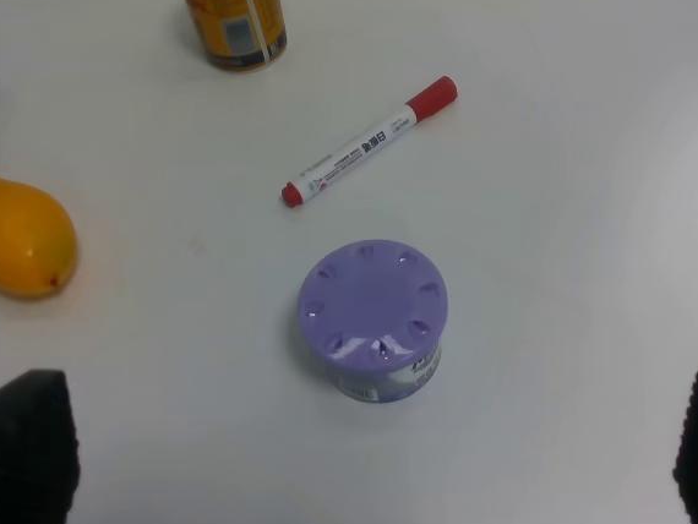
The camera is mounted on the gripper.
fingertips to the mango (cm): 35.7
